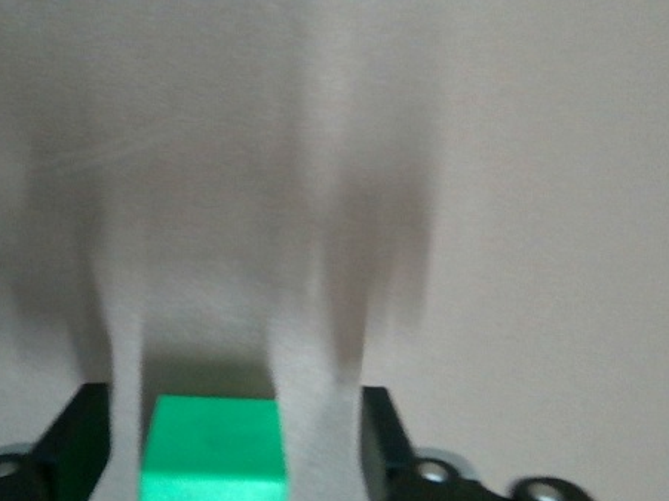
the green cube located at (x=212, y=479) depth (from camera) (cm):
13.0
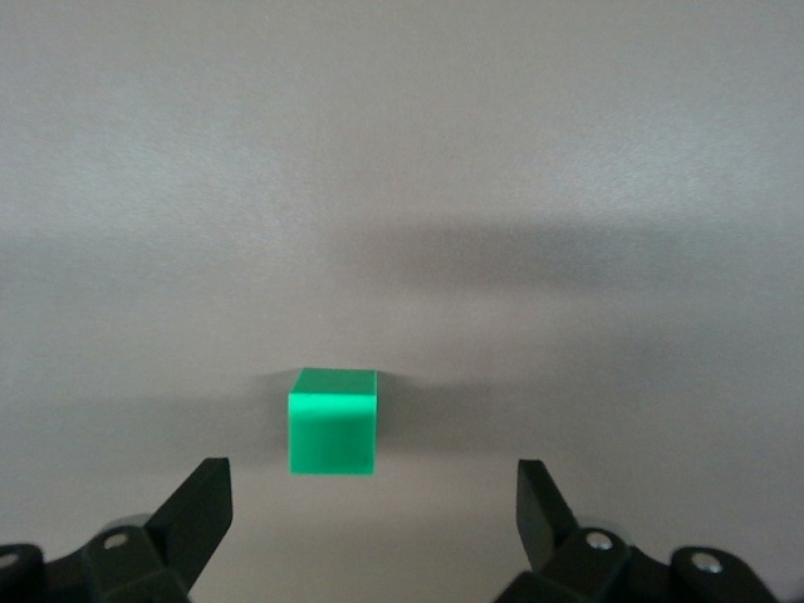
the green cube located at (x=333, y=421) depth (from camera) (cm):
18.7
